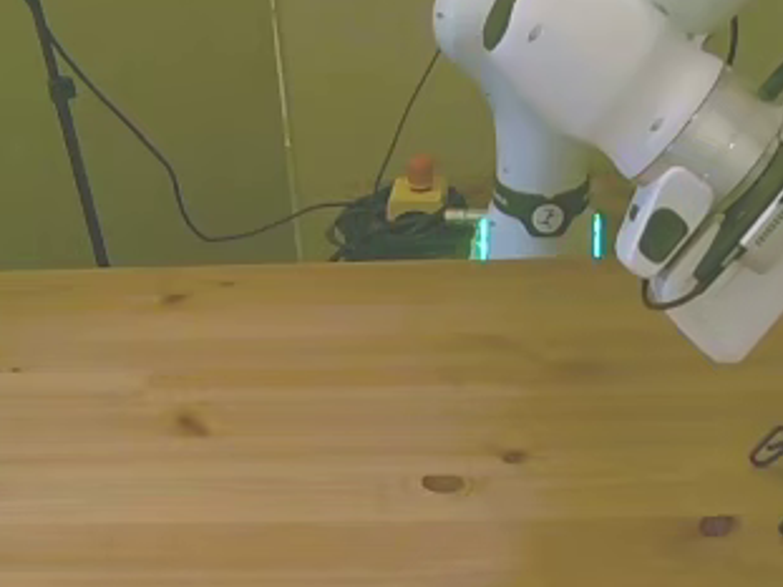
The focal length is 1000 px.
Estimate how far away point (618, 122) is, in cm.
57.1
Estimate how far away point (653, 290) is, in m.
0.613
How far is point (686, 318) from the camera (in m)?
0.607
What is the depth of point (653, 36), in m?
0.560
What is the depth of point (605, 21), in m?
0.555
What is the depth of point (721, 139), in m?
0.560
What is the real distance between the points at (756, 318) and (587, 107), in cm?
16.8
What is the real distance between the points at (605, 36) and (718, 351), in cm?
20.3
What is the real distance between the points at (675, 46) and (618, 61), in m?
0.040
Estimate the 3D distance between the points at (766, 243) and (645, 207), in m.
0.075
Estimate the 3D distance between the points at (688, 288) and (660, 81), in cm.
12.6
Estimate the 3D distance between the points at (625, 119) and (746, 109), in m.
0.068
